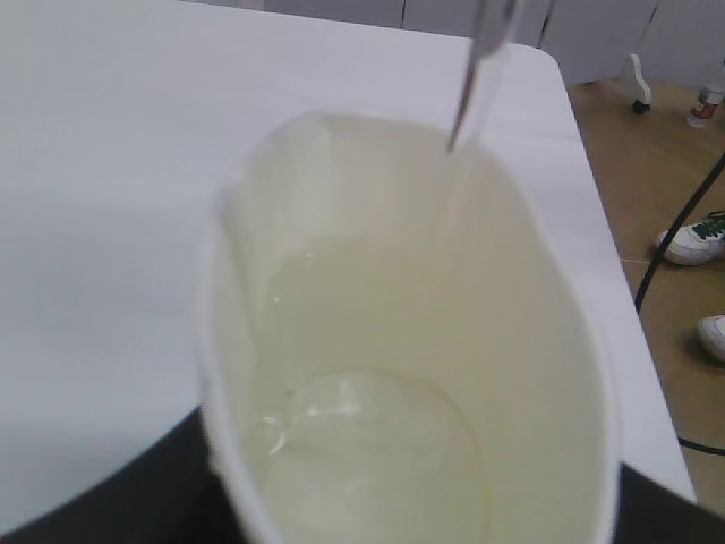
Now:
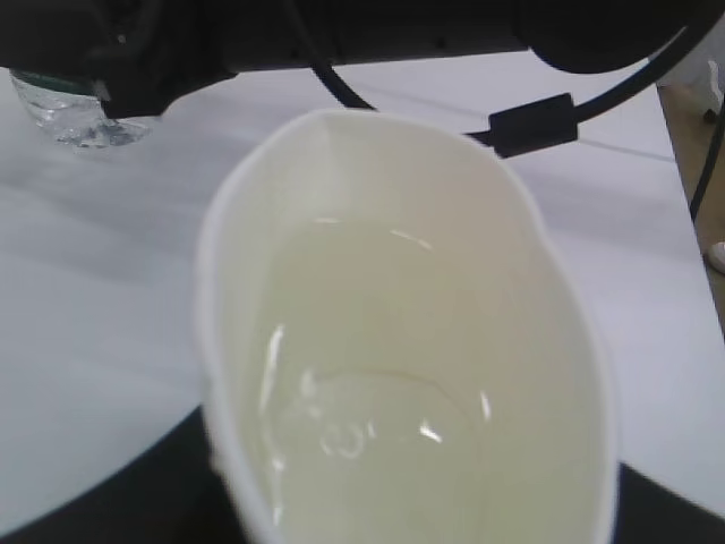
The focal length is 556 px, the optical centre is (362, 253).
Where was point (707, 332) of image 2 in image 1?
[624, 318]
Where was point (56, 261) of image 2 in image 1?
out of view
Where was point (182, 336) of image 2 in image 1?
[105, 382]
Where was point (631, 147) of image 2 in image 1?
[544, 148]
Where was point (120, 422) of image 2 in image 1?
[43, 479]
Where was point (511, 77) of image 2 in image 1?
[427, 90]
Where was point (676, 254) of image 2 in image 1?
[591, 246]
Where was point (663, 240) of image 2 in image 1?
[578, 235]
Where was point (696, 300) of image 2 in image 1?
[612, 289]
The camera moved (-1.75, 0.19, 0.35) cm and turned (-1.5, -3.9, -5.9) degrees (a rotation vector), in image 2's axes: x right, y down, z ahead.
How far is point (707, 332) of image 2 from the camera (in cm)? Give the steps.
In image 1: (624, 318)
Lens distortion: small
Without the rotation = (624, 318) rotated by (1.5, 3.9, 5.9) degrees = (663, 335)
Parallax in x = 663 − 707 = -44 px
Pixels from centre = 663 − 362 = 301 px
Depth = (focal length × move right − pixels from centre × move ahead) ÷ parallax = (556 × (-1.75) − 301 × 0.35) ÷ (-44) = (-973 − 105.35) ÷ (-44) = -1078.35 ÷ (-44) = 24.5 cm
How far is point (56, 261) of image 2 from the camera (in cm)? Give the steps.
In image 1: out of view, so can't triangulate
Depth ≈ 23.6 cm
